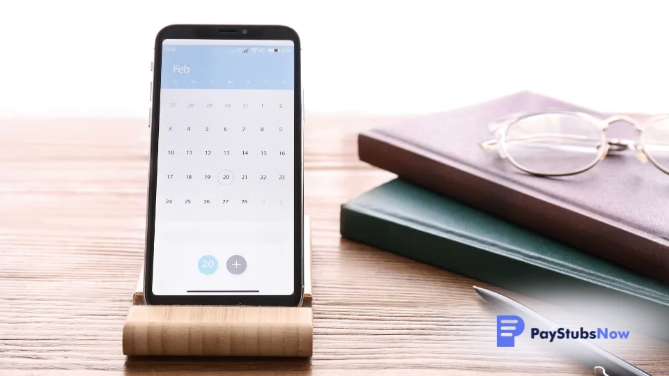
Does the wooden phone stand sit beyond the 30 cm mark from the camera? Answer: yes
Does the glasses lens at (x=555, y=143) sit beyond the 20 cm mark from the camera? Answer: yes
Does the smartphone sit beyond the 22 cm mark from the camera? Answer: yes
Does pixel (x=97, y=293) sit beyond the 100 cm mark from the camera? Answer: no
Does pixel (x=104, y=180) sit beyond the 100 cm mark from the camera? Answer: no
Does pixel (x=366, y=292) sit beyond the 70 cm mark from the camera? Answer: no
What's the depth to pixel (x=136, y=176)? Answer in a sentence. Answer: Seen from the camera, pixel (x=136, y=176) lies at a depth of 63.8 cm.
